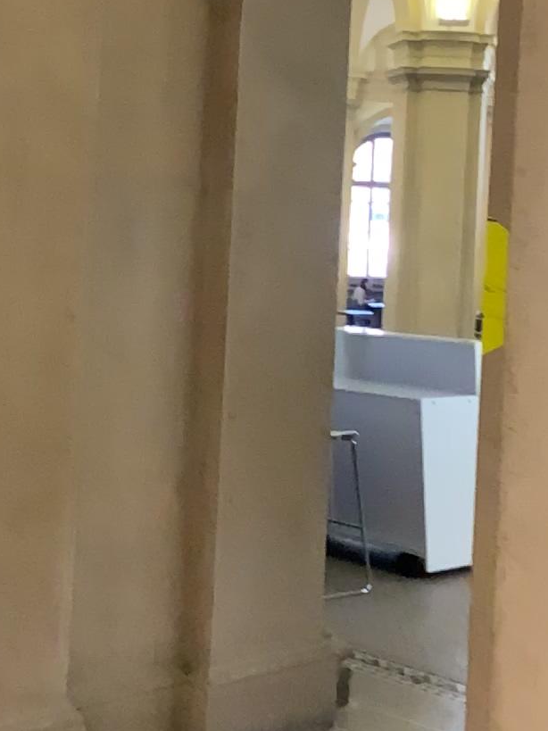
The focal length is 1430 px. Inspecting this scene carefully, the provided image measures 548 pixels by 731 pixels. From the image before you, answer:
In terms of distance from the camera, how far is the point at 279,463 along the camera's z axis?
184 inches

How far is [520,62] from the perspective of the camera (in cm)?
219

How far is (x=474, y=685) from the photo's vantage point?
232 cm

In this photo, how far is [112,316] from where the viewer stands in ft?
13.9

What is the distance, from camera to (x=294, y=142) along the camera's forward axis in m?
4.57

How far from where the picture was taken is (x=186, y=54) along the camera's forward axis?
440 centimetres

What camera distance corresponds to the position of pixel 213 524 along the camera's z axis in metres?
4.60

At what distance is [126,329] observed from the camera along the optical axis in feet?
14.1

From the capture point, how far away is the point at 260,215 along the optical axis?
4530 millimetres

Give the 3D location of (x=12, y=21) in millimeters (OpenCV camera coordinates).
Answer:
(-696, -912, 3724)
